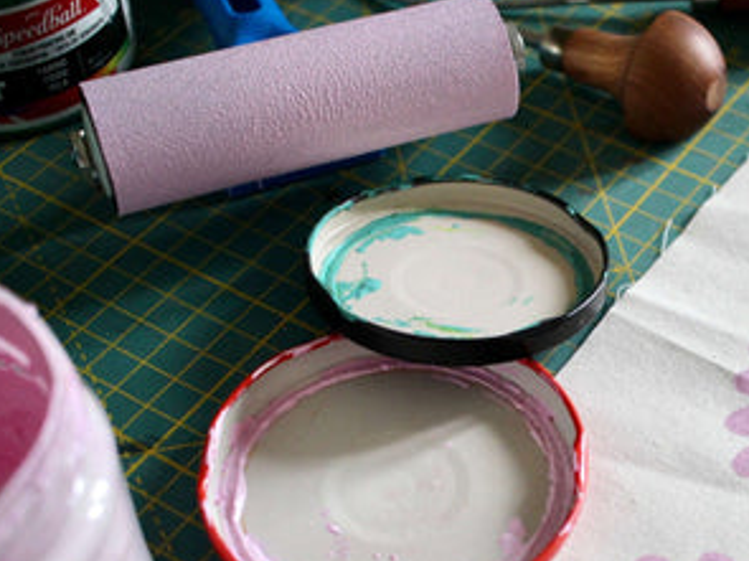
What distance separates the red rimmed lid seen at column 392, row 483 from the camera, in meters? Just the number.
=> 0.456
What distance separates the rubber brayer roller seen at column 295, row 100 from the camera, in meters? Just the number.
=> 0.488
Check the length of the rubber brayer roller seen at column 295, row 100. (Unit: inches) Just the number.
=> 3.9
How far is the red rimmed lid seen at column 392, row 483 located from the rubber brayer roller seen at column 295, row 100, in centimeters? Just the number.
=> 9.2
